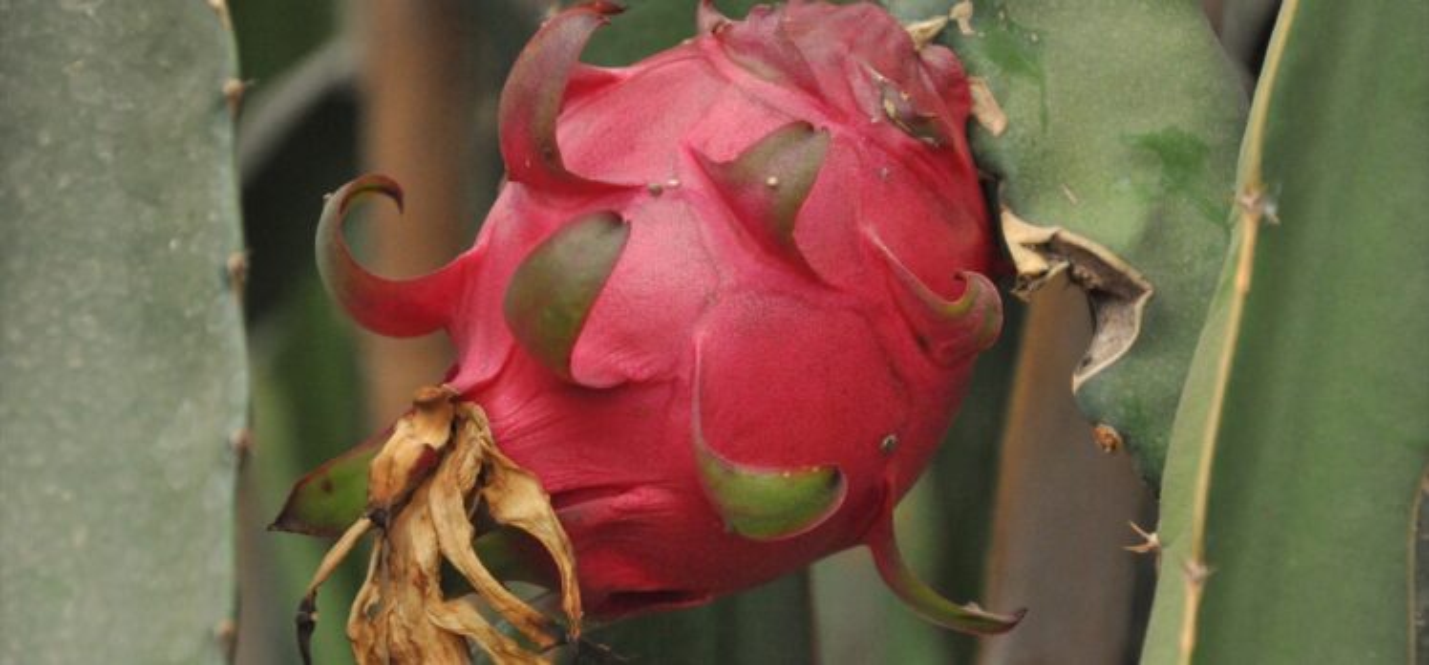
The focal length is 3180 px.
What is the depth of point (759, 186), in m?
0.557
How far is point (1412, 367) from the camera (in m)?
0.523
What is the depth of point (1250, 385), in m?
0.525
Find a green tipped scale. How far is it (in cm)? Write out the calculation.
Position in the image: (562, 287)
Edge pixels: (528, 350), (604, 213)
Span in pixels = sqrt((604 - 528)^2 + (350 - 213)^2) = 157 px
Actual span ≈ 2.7 cm
Depth = focal length * actual span / span in pixels = 3180 * 2.7 / 157 = 54.7 cm
